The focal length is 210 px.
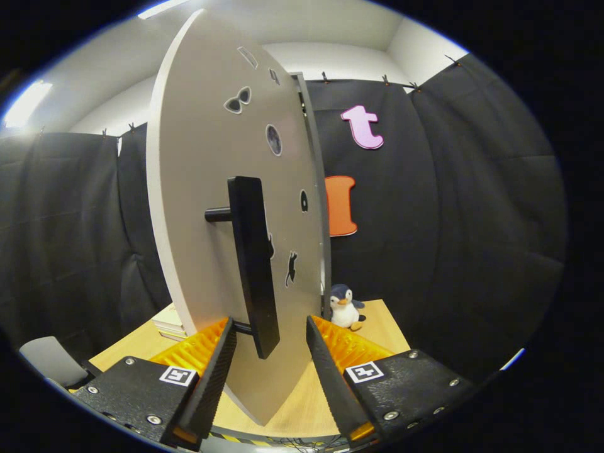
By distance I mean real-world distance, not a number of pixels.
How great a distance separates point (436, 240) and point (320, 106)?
0.987 m

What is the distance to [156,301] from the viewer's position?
3.428 feet

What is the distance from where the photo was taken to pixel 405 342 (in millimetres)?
557

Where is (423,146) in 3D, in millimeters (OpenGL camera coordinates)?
(648, 468, -859)

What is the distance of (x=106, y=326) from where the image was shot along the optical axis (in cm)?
66.9

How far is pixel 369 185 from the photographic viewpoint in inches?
37.06

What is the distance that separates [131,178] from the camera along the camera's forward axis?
100.4cm

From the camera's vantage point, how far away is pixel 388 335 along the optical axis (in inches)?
24.47

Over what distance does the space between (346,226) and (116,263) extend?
140.2 centimetres

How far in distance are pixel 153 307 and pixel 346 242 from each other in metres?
1.305

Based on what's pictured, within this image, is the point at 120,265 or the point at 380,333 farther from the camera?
the point at 120,265

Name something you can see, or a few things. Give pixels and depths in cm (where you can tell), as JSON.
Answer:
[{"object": "wooden table", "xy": [299, 402]}, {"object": "shoe cabinet door", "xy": [199, 189]}, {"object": "grey chair", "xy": [51, 360]}, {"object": "small plush penguin", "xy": [345, 306], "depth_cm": 73.9}]

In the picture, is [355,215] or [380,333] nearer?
[380,333]

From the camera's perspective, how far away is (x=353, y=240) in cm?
98.3

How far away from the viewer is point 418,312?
0.971 m

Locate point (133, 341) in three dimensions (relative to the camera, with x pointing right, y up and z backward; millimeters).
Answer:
(-677, -558, -507)

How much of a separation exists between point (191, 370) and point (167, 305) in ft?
4.620
